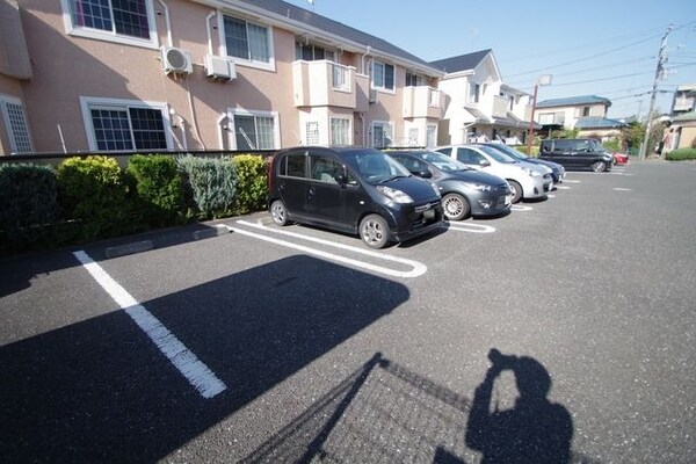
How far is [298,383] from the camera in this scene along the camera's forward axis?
2365 mm

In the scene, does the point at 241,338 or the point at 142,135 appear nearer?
the point at 241,338

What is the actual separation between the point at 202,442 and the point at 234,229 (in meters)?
5.21

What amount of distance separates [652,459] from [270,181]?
6.54 meters

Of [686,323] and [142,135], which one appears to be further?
[142,135]

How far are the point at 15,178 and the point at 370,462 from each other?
6.49 meters

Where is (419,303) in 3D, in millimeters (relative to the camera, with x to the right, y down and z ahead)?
(791, 791, 3484)

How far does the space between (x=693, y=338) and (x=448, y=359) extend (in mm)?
2245

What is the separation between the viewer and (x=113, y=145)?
27.2 feet

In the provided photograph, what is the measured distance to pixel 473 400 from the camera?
85.4 inches

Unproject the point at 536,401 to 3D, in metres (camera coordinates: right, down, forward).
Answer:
(1.29, 1.16, 2.15)

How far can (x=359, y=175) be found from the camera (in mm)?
5438

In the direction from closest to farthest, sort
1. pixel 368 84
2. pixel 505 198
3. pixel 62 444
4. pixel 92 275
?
pixel 62 444, pixel 92 275, pixel 505 198, pixel 368 84

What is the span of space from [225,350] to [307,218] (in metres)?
3.77

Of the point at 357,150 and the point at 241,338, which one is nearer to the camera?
the point at 241,338

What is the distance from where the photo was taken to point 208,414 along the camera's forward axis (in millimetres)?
2102

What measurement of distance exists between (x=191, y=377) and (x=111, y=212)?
16.3 feet

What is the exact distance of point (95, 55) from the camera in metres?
7.71

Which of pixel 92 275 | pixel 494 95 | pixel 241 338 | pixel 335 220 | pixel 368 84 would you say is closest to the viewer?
pixel 241 338

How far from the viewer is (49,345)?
9.41 feet

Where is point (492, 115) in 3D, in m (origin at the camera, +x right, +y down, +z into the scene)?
(11.06, -8.93, 24.06)

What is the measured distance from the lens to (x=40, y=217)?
515 centimetres

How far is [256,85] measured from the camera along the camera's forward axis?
11.0 metres
